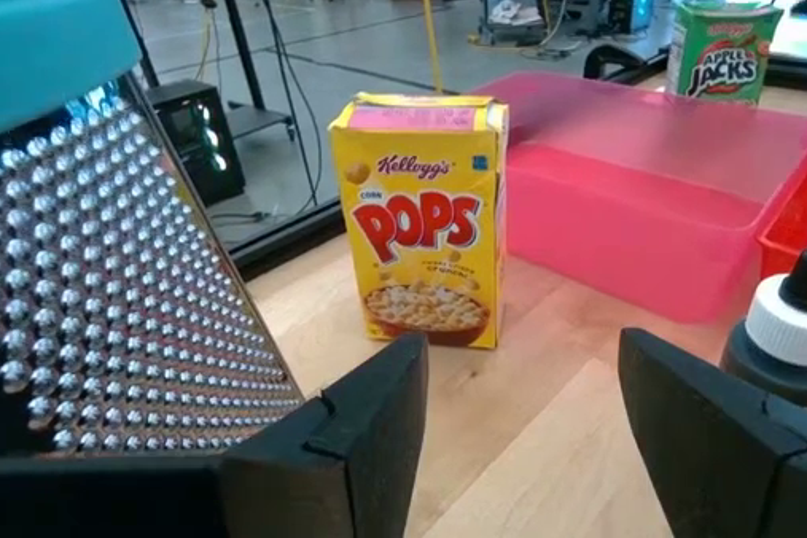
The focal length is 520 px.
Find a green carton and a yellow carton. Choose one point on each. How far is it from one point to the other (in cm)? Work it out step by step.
Green carton: pixel (725, 31), depth ≈ 40.0 cm
Yellow carton: pixel (421, 145), depth ≈ 22.1 cm
Gap across the image ≈ 25.5 cm
Depth gap = 40.0 − 22.1 = 17.9 cm
Total distance = √(gap across the image² + depth gap²) = √(25.5² + 17.9²) = 31.2 cm
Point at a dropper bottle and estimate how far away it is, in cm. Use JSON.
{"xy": [783, 354], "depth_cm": 15.4}
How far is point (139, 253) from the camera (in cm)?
9.5
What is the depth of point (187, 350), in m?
0.108
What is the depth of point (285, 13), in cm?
492.1
